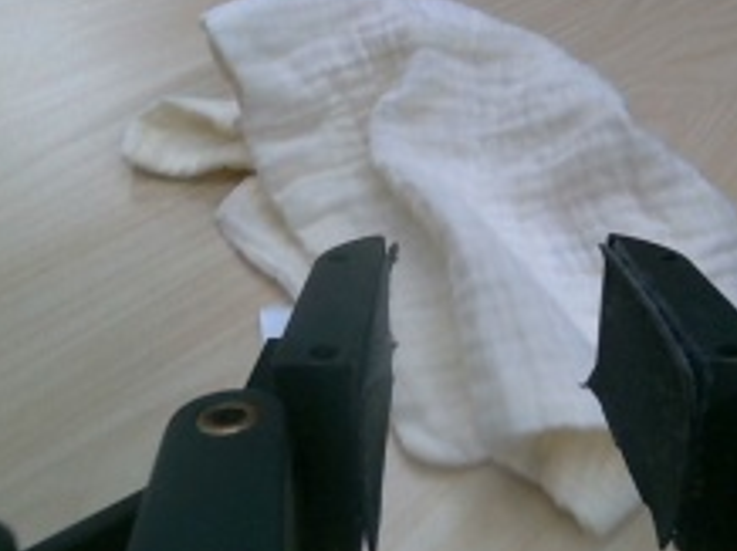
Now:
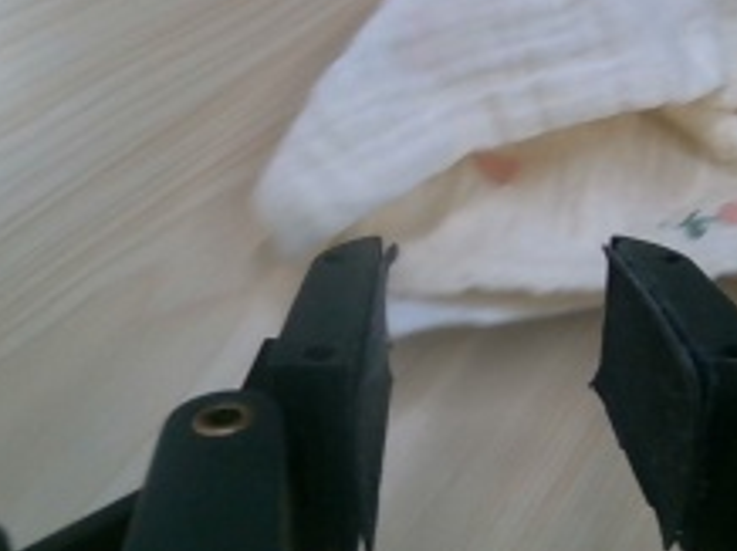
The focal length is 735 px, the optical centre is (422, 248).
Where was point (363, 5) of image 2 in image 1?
hidden
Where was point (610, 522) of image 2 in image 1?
hidden
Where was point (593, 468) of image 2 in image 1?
hidden
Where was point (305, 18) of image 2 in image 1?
hidden
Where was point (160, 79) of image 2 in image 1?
hidden
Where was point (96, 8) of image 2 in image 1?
hidden
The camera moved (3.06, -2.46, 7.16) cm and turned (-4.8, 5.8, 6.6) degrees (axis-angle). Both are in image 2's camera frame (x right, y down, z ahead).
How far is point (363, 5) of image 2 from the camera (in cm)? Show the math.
In image 1: hidden, so can't triangulate
Estimated depth ≈ 25.0 cm
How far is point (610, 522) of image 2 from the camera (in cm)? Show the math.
In image 1: hidden, so can't triangulate
Estimated depth ≈ 16.0 cm
